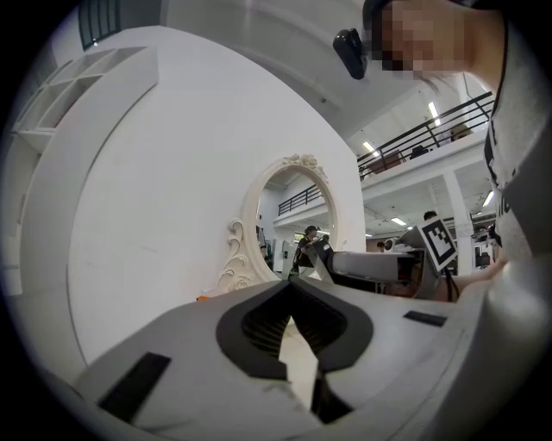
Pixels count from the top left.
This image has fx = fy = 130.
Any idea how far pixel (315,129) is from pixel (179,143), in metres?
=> Around 0.934m.
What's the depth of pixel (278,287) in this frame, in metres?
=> Around 0.097m.
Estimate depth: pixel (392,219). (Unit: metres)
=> Around 3.835m.
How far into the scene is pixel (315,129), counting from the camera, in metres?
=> Around 0.902m.
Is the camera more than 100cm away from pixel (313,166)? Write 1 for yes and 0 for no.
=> 0
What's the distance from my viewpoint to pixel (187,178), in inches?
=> Around 16.6in.
